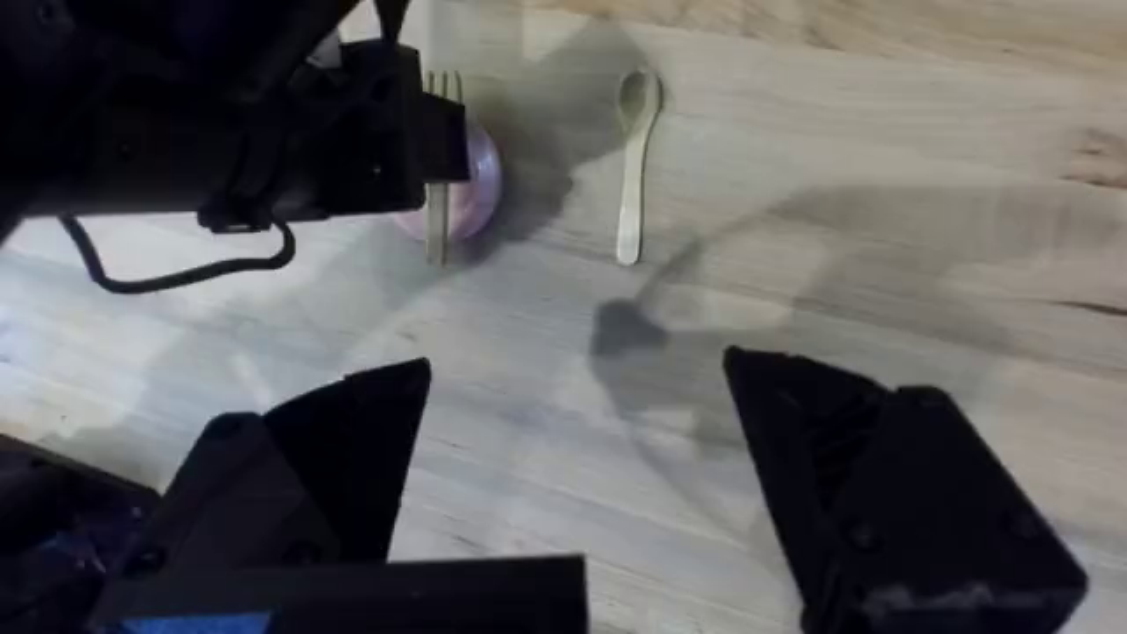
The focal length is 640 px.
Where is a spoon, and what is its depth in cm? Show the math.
Pixel: (638, 155)
Edge pixels: (637, 263), (641, 69)
Apparent size = √((641 - 637)² + (263 - 69)²) = 194 px
True size ≈ 10.9 cm
Depth = focal length × true size / apparent size = 640 × 10.9 / 194 = 36.0 cm
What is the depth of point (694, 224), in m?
0.366
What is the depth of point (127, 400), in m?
0.486
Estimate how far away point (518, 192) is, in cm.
39.0
